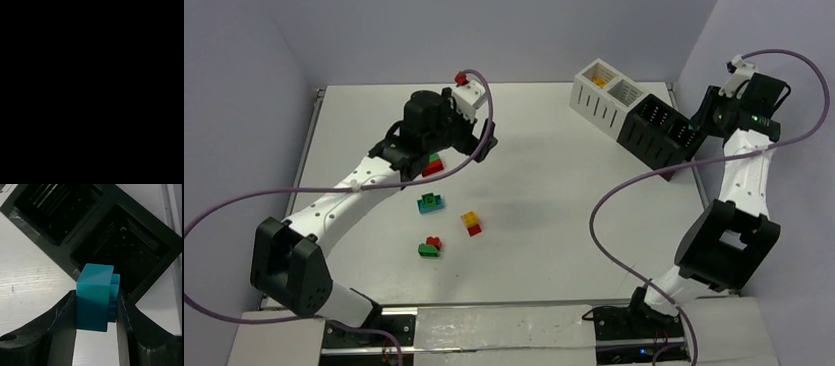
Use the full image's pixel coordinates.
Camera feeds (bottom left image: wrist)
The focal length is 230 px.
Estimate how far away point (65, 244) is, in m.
0.247
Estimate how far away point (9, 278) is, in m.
0.393
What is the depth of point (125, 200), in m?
0.241
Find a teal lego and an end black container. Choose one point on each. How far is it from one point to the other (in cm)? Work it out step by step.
Teal lego: at (93, 294), depth ≈ 13.1 cm
End black container: at (126, 244), depth ≈ 34.7 cm
Gap in the image plane ≈ 6.3 cm
Depth gap = 34.7 - 13.1 = 21.6 cm
Distance = √(gap in the image plane² + depth gap²) = √(6.3² + 21.6²) = 22.5 cm
